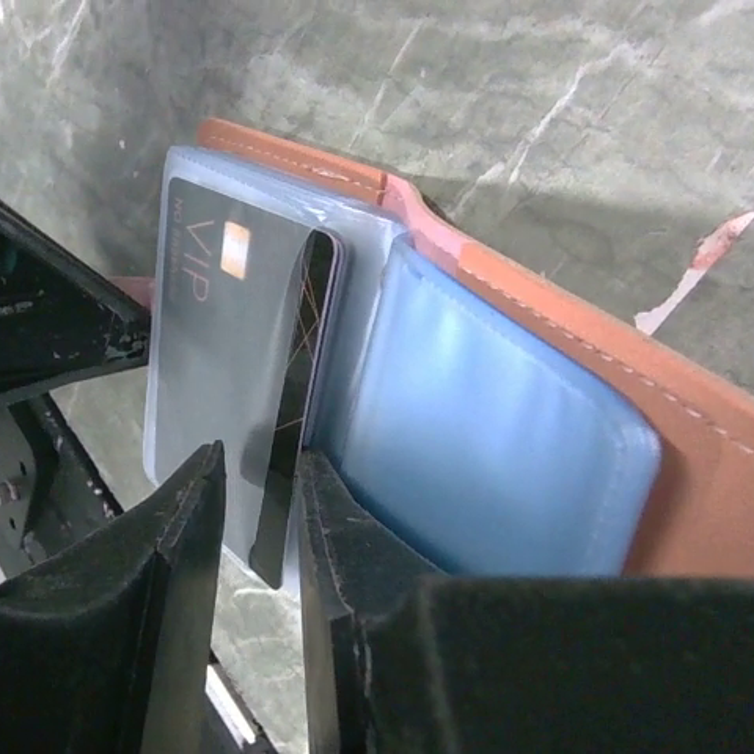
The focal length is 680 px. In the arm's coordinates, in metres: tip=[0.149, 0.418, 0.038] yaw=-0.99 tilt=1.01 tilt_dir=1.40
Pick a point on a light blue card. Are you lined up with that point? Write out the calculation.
Light blue card: pixel (486, 424)
Where the gripper would land, going straight down: (264, 457)
Gap right in the picture ≈ 0.052 m
Gap up in the picture ≈ 0.020 m
Picture right, in the arm's axes = (cos(yaw), sin(yaw)) = (cos(-0.99), sin(-0.99)) = (0.549, -0.836)
Picture up, in the arm's axes = (-sin(yaw), cos(yaw)) = (0.836, 0.549)
Move = gap right × picture right + gap up × picture up = 0.052 × (0.549, -0.836) + 0.020 × (0.836, 0.549) = (0.045, -0.032) m
Goal = tip + move = (0.149, 0.418) + (0.045, -0.032) = (0.194, 0.386) m
Length of the move = √(0.045² + (-0.032)²) = 0.055 m
Lined up (within 0.02 m)? 0.055 ≥ 0.02, so no
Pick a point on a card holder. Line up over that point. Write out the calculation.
Card holder: pixel (737, 472)
Where the gripper would land, going straight down: (264, 457)
Gap right in the picture ≈ 0.085 m
Gap up in the picture ≈ 0.021 m, ignoring height (the point only appears below the landing spot because of the viewpoint)
Picture right, in the arm's axes = (cos(yaw), sin(yaw)) = (cos(-0.99), sin(-0.99)) = (0.549, -0.836)
Picture up, in the arm's axes = (-sin(yaw), cos(yaw)) = (0.836, 0.549)
Move = gap right × picture right + gap up × picture up = 0.085 × (0.549, -0.836) + 0.021 × (0.836, 0.549) = (0.064, -0.060) m
Goal = tip + move = (0.149, 0.418) + (0.064, -0.060) = (0.213, 0.358) m
Length of the move = √(0.064² + (-0.060)²) = 0.088 m
Lined up before moving (within 0.02 m)? 0.088 ≥ 0.02, so no
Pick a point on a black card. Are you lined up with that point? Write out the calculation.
Black card: pixel (305, 362)
Where the gripper would land, going straight down: (264, 457)
Gap right in the picture ≈ 0.012 m
Gap up in the picture ≈ 0.023 m
Picture right, in the arm's axes = (cos(yaw), sin(yaw)) = (cos(-0.99), sin(-0.99)) = (0.549, -0.836)
Picture up, in the arm's axes = (-sin(yaw), cos(yaw)) = (0.836, 0.549)
Move = gap right × picture right + gap up × picture up = 0.012 × (0.549, -0.836) + 0.023 × (0.836, 0.549) = (0.026, 0.003) m
Goal = tip + move = (0.149, 0.418) + (0.026, 0.003) = (0.175, 0.421) m
Length of the move = √(0.026² + 0.003²) = 0.026 m
Lined up (within 0.02 m)? 0.026 ≥ 0.02, so no
